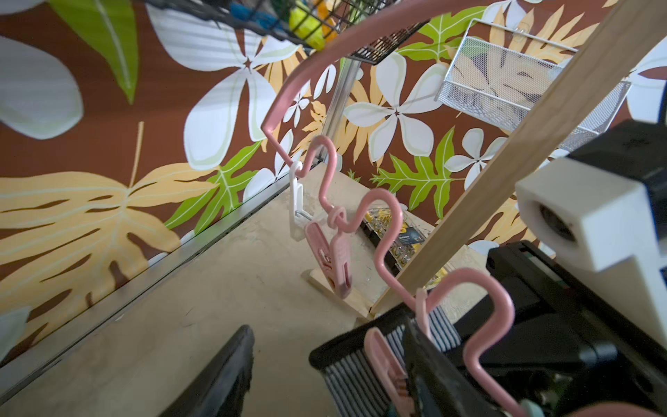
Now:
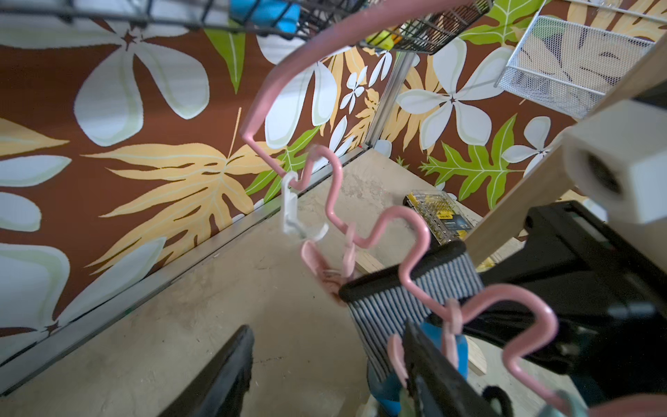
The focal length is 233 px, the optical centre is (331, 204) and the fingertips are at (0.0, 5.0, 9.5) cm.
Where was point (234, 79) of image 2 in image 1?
[125, 84]
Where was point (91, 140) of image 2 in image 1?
out of view
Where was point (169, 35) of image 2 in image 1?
out of view
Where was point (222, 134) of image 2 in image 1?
[116, 157]
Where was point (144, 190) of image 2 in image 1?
out of view
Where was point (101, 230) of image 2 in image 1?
out of view
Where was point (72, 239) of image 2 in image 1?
out of view
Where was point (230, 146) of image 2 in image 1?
[132, 171]
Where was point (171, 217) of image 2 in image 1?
[34, 278]
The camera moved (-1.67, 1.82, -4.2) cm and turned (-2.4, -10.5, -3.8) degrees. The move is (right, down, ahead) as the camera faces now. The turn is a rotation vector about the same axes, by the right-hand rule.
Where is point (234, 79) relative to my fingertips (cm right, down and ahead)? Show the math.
In image 1: (125, 84)
Lens distortion: small
With the camera's turn undone = (125, 84) rotated by (2.4, 10.5, 3.8) degrees = (195, 77)
Shift in x = 195 - 234 = -39 px
Pixels from centre = 195 - 331 = -136 px
Depth = (focal length * move right - pixels from centre * move ahead) / shift = (233 * (-1.67) - (-136) * (-4.2)) / (-39) = (-389.11 - 571.2) / (-39) = -960.31 / (-39) = 24.6 cm
Right of the camera: about -10.2 cm
Down from the camera: about -12.4 cm
From the fingertips = (right, down, depth) - fingertips = (-10.2, -12.4, 24.6) - (0.0, 5.0, 9.5) = (-10.2, -17.4, 15.1) cm
Would closing now pinch that exact spot? no
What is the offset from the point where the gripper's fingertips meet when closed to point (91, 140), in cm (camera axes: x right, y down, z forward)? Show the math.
In image 1: out of view, so can't triangulate
Estimated depth: about 17.5 cm
Right of the camera: about -18.0 cm
Down from the camera: about -4.5 cm
From the fingertips = (right, down, depth) - fingertips = (-18.0, -4.5, 17.5) - (0.0, 5.0, 9.5) = (-18.0, -9.5, 8.0) cm
Would closing now pinch that exact spot? no
